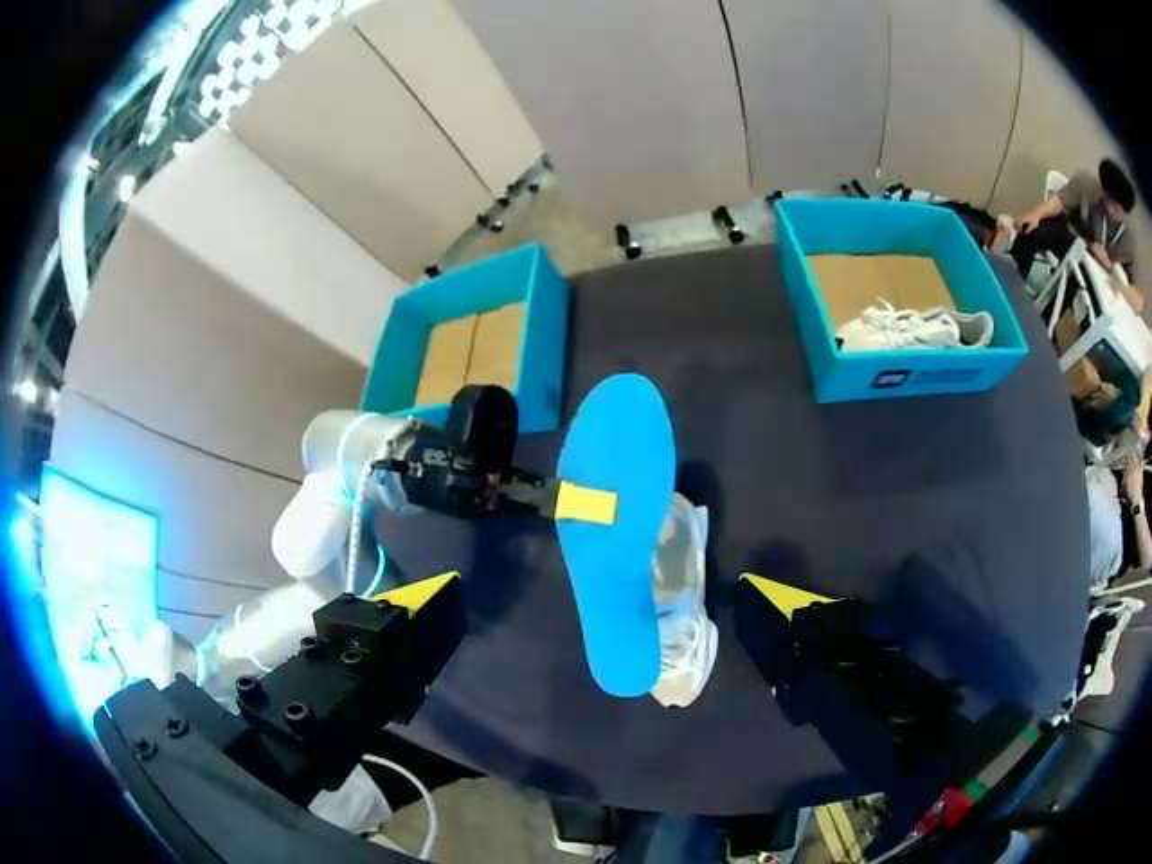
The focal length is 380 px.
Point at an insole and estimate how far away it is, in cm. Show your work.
Pixel: (618, 450)
Opposite edges: (558, 534), (657, 534)
Apparent span = 657 − 558 = 99 px
Physical span ≈ 7.2 cm
Distance from the camera = focal length × physical span ÷ apparent span = 380 × 7.2 ÷ 99 = 27.6 cm
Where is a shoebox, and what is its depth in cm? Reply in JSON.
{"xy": [486, 323], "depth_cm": 75.3}
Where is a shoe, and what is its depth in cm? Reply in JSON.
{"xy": [690, 638], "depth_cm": 37.3}
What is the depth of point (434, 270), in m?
2.19
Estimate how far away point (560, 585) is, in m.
0.54
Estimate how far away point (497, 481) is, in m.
0.27
